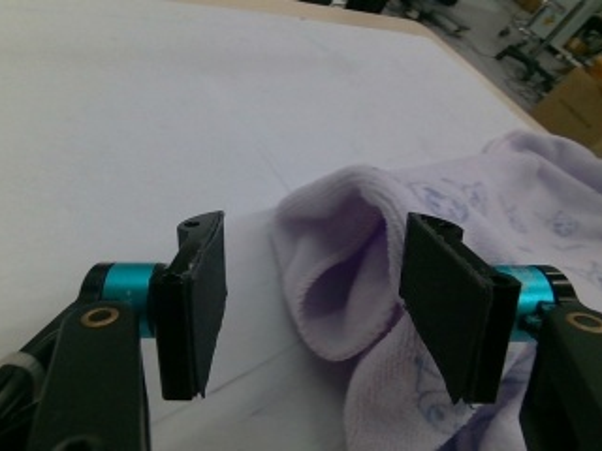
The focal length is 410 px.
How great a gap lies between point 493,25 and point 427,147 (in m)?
4.440

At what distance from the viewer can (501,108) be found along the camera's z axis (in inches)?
16.30

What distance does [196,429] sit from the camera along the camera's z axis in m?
0.112

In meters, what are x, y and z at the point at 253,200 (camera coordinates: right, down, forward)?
(-0.021, -0.011, 0.178)

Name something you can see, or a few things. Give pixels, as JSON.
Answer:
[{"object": "towel", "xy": [347, 273]}]

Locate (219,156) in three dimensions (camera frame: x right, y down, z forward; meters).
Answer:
(-0.038, -0.032, 0.187)

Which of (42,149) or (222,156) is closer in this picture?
(42,149)

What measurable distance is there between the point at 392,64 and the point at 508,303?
327 mm

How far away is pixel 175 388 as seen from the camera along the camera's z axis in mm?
73

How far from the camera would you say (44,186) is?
13.7 cm

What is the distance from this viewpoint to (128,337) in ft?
0.202

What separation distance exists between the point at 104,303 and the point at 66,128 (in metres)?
0.118

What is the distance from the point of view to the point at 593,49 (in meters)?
3.783

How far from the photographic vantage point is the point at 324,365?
140mm

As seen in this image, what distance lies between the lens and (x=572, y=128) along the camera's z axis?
2.366m

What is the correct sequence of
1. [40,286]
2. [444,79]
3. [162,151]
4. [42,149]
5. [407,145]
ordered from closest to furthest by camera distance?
[40,286], [42,149], [162,151], [407,145], [444,79]

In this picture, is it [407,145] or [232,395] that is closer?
[232,395]

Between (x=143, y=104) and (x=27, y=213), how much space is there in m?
0.081
